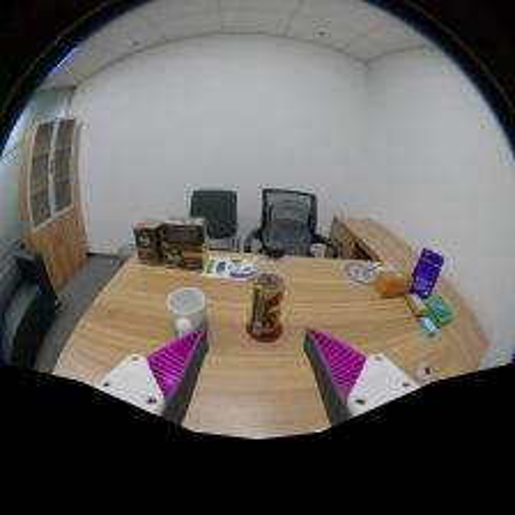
Q1. What gripper opening do I need for the bottle, in inches? Answer in JSON.
A1. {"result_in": 2.4}

Q2. What's the range from the camera to the bottle, in inches? Answer in JSON.
A2. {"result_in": 14.2}

Q3. How far off is the white mug from whoever took this picture, in inches? Answer in JSON.
A3. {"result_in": 14.6}

